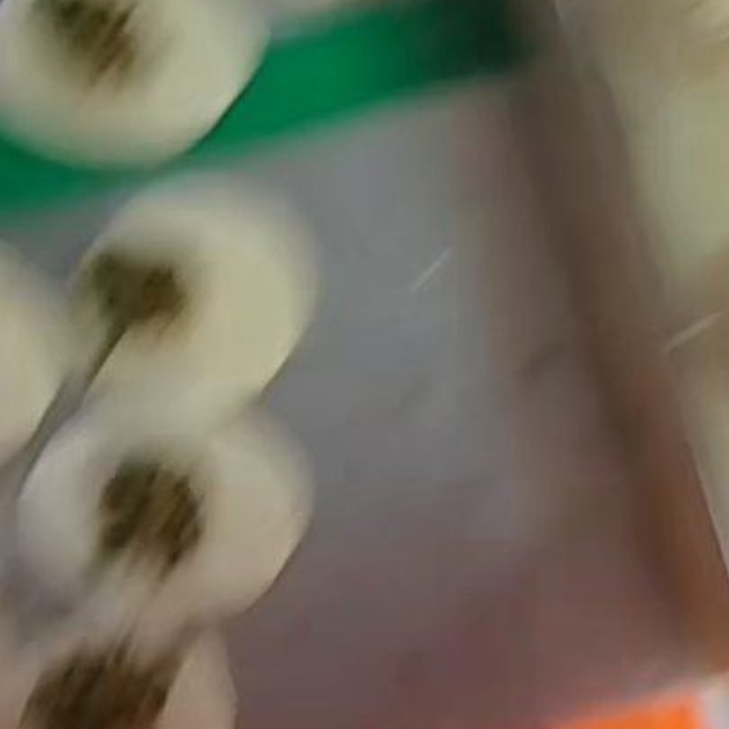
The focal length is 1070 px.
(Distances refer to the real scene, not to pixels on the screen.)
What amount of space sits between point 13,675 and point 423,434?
0.20 m

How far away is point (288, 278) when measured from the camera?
43.9cm

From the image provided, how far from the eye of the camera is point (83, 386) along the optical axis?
445 mm

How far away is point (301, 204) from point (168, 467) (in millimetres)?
118

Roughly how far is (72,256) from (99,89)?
7.0cm

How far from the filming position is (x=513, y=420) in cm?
45.0

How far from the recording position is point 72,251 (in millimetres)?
459

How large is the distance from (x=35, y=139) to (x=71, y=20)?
51 mm

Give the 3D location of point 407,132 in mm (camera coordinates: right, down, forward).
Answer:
(18, -93, 431)

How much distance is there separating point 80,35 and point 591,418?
0.26 m

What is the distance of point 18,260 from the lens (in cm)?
44.9

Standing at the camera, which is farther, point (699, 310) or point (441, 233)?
point (441, 233)

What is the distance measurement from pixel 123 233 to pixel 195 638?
0.17 m

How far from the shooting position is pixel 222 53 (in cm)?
44.5

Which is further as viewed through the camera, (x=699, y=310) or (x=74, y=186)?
(x=74, y=186)

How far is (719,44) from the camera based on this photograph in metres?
0.29

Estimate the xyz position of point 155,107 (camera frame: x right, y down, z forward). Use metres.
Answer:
(-0.085, -0.105, 0.443)

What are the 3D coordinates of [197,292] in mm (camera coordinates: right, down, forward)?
(-67, -29, 432)

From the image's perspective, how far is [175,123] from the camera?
44.6cm

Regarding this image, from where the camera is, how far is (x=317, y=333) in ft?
1.45
